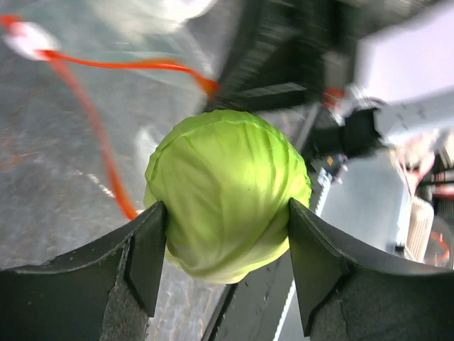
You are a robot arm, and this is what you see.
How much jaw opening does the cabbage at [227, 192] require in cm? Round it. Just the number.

8

